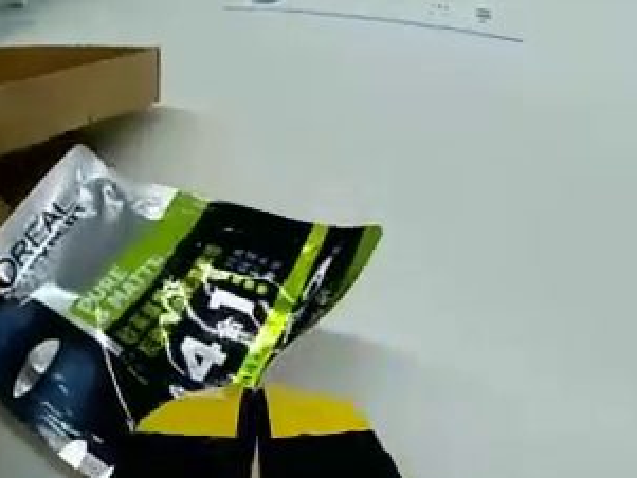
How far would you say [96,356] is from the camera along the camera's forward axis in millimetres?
138

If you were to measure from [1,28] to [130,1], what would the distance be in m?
0.26

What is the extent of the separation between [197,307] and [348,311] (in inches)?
3.12

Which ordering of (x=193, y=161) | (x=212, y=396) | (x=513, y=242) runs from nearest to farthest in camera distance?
(x=212, y=396) < (x=513, y=242) < (x=193, y=161)

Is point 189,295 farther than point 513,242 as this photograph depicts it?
No

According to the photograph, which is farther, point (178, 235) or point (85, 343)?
point (178, 235)

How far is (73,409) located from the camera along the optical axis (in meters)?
0.13

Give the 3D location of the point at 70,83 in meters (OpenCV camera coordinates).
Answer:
(-0.133, -0.083, 0.204)

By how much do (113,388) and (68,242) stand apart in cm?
7.0

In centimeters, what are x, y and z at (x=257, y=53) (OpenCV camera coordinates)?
(-4.8, -15.0, 33.8)

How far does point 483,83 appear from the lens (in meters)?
0.29

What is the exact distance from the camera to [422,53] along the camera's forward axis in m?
0.32

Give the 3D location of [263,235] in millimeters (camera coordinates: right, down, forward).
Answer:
(-21, -1, 168)

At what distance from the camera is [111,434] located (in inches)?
4.96

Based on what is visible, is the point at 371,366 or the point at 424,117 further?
the point at 424,117

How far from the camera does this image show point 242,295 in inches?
6.07

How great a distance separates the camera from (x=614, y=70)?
0.29m

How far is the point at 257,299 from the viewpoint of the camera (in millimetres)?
153

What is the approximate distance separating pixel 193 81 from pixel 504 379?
11.75 inches

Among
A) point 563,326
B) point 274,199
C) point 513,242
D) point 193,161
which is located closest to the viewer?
point 563,326

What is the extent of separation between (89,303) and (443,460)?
15.3 centimetres

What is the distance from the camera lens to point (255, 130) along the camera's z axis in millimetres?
285

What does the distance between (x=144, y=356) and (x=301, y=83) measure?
0.764 ft
